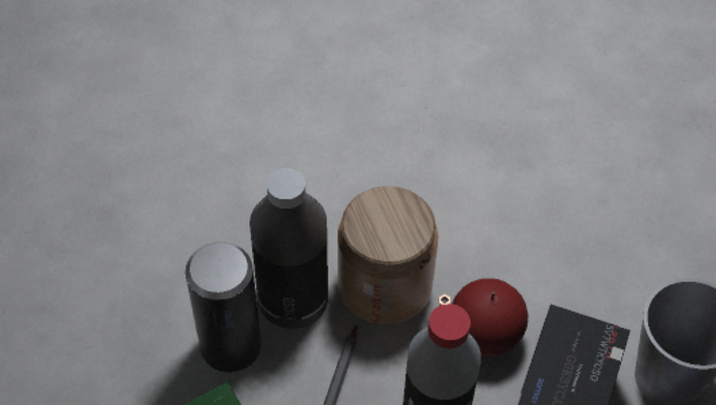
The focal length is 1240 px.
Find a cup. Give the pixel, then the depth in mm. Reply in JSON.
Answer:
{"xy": [689, 336], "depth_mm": 1062}

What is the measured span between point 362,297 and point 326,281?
0.035 metres

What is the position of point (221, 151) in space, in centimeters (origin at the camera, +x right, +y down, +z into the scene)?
(-13.2, -5.0, 120.4)

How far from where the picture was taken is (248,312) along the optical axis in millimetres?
1001

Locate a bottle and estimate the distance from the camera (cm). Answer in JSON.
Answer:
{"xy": [289, 252], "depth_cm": 99.2}

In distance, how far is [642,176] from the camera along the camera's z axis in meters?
1.193

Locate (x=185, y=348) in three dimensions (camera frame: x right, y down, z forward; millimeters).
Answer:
(-151, 128, 1082)

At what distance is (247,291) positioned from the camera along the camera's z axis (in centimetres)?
97.6

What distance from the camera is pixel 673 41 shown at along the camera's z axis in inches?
50.82

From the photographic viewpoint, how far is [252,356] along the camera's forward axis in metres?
1.062

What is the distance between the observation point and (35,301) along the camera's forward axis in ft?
3.632

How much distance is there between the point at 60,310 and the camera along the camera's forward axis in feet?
3.615

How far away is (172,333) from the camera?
3.577 feet
